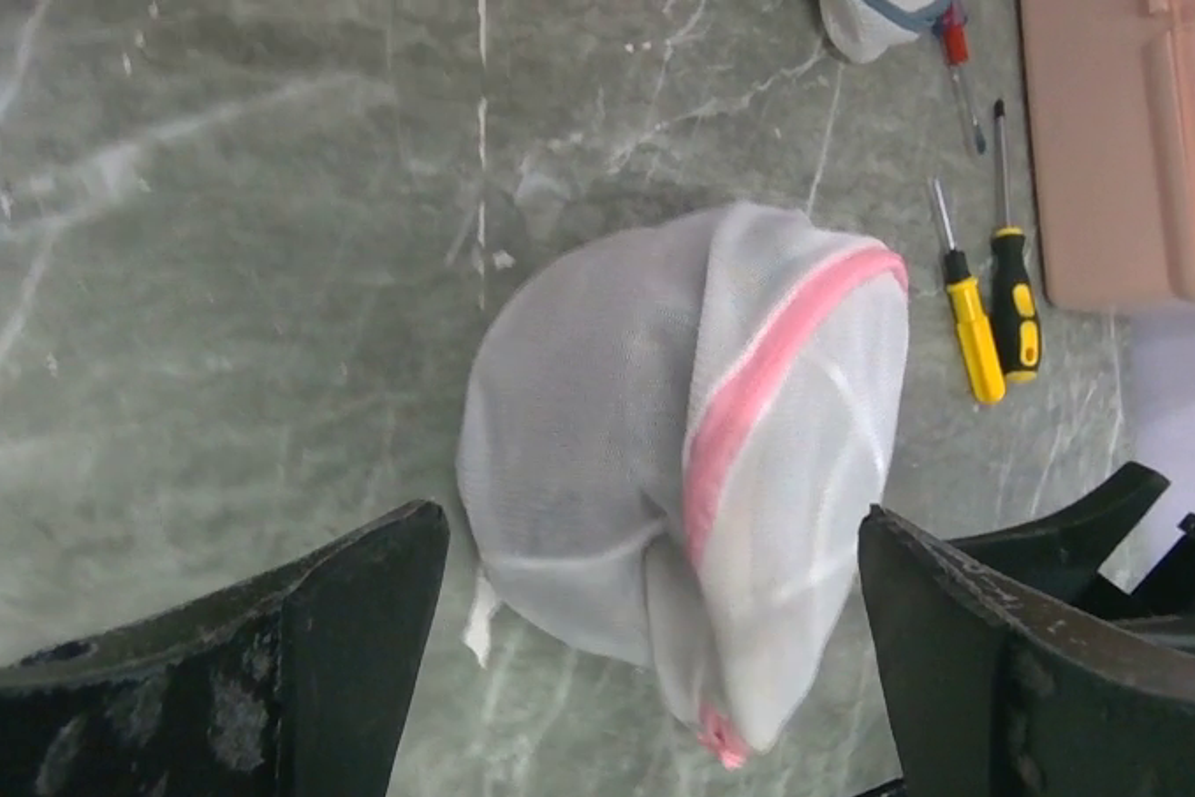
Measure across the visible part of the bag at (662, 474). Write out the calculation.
Physical size ≈ 15.1 cm
Edges: (603, 654), (751, 204)
Size in the image = √((751 - 603)² + (654 - 204)²) = 474 px
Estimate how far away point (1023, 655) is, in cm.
7.8
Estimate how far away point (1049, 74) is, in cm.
53.7
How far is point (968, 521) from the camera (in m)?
0.480
